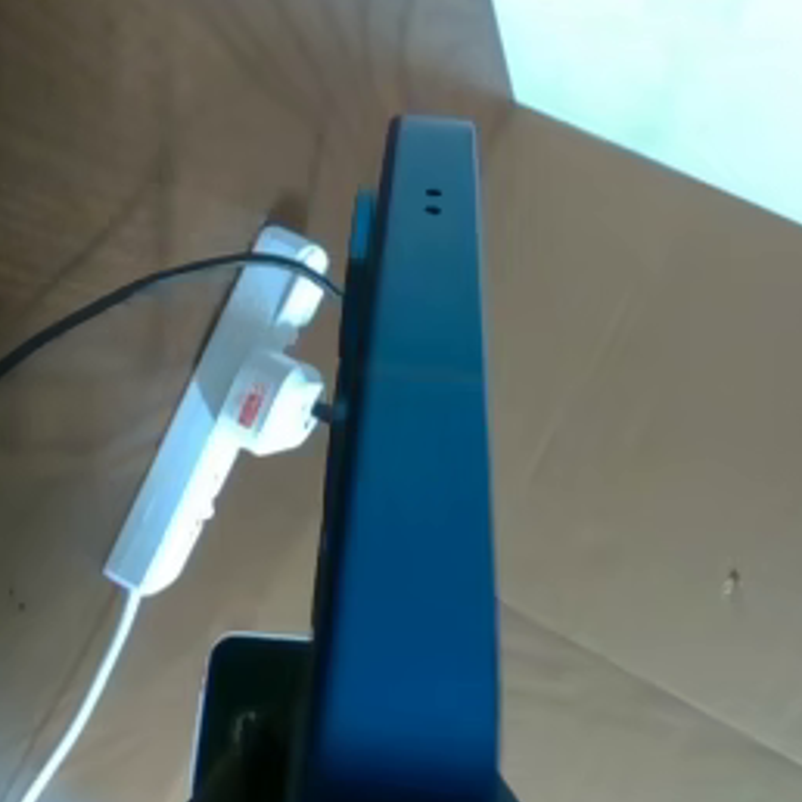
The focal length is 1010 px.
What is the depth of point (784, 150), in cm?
71.6
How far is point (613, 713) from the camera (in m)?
0.89
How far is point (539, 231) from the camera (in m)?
0.91
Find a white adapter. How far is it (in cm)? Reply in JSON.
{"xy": [250, 393], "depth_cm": 49.9}
